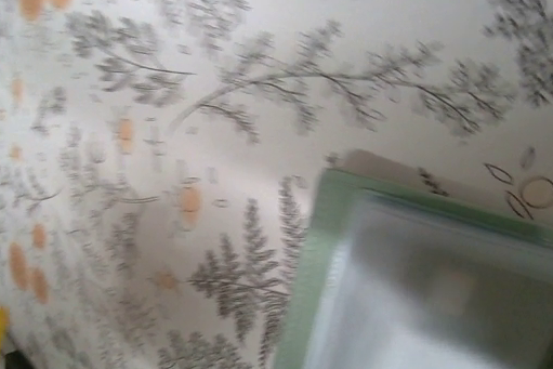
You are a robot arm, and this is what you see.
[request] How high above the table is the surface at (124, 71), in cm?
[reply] 0.0
